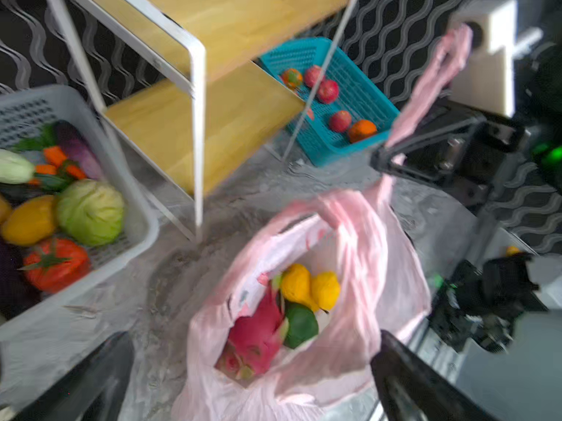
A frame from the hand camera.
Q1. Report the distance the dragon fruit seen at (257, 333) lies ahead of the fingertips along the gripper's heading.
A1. 166 mm

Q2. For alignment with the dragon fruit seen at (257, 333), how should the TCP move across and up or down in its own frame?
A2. right by 9 mm, down by 209 mm

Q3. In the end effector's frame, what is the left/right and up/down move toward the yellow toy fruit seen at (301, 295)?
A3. right by 76 mm, down by 188 mm

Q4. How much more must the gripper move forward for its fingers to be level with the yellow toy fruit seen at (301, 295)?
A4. 209 mm

